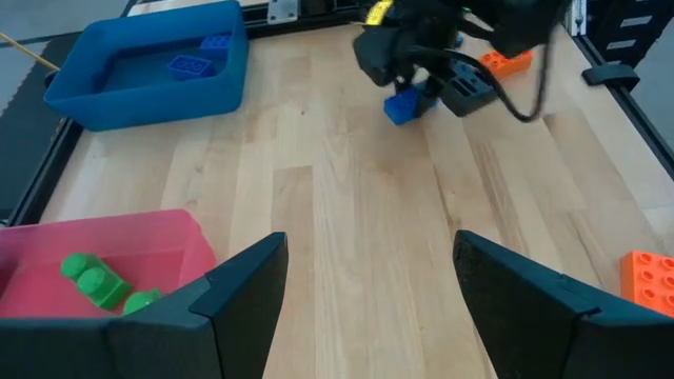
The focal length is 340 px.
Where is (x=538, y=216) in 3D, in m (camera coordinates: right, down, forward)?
(0.202, 0.024, 0.344)

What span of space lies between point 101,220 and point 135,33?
37.5 cm

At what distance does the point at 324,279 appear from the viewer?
0.338 m

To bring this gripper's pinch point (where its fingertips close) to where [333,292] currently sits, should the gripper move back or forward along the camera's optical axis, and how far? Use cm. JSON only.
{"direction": "forward", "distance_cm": 22.0}

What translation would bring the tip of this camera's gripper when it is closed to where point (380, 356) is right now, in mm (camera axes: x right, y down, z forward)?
(25, 123, 185)

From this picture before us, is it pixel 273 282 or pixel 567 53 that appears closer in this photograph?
pixel 273 282

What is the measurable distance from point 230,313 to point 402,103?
38.9cm

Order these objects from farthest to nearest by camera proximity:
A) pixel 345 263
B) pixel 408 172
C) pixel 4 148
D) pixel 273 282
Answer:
pixel 4 148 → pixel 408 172 → pixel 345 263 → pixel 273 282

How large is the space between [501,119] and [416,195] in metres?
0.154

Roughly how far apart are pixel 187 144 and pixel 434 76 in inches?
12.98

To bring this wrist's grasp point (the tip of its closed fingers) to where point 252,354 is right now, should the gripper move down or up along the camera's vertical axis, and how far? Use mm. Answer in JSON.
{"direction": "down", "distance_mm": 18}

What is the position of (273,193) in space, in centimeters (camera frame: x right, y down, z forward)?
(-7.8, 0.0, 40.2)

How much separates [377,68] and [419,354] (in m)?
0.263

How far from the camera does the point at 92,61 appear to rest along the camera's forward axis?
1.742 ft

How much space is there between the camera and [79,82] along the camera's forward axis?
500 millimetres

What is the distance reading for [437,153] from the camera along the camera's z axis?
40.3cm

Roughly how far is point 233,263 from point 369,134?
0.366 metres

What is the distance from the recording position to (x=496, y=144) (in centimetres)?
39.8

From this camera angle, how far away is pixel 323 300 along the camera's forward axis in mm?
327

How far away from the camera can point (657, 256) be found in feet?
0.954

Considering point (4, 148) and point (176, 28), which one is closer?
point (176, 28)

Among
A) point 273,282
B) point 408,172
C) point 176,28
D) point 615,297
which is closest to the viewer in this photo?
point 615,297

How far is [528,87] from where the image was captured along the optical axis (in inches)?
17.31

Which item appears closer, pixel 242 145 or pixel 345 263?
pixel 345 263

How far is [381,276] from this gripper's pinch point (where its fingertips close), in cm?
23.3

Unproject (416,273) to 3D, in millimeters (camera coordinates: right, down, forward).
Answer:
(74, 78, 329)

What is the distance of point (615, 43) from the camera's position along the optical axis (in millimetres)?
608
